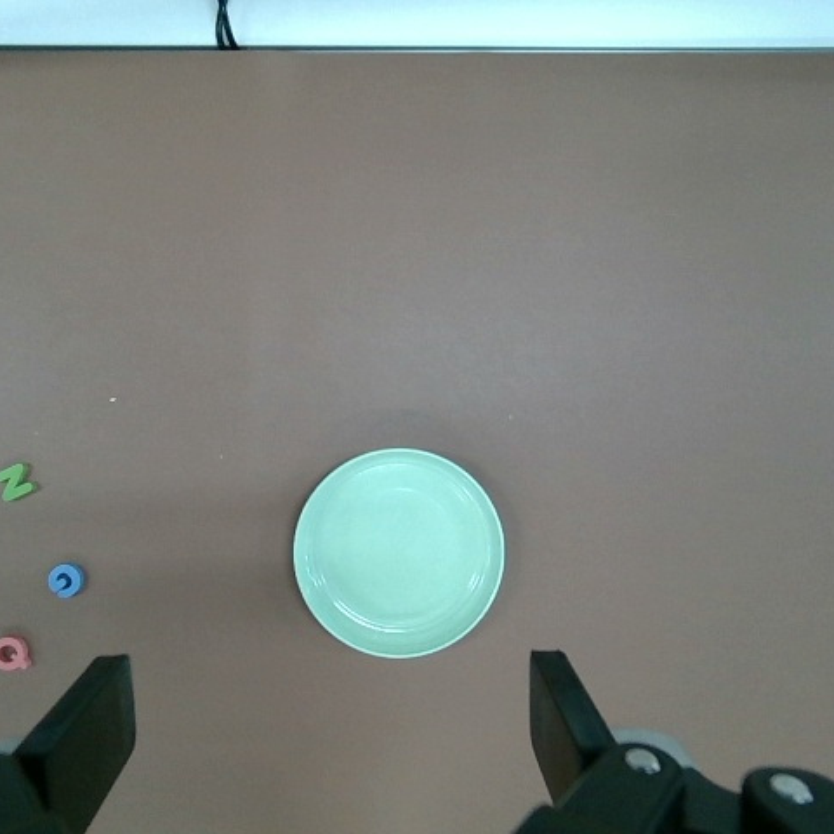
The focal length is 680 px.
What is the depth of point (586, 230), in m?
0.649
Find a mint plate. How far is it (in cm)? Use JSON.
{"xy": [400, 553], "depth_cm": 64.9}
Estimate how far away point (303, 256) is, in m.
0.648
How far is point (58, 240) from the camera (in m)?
0.648
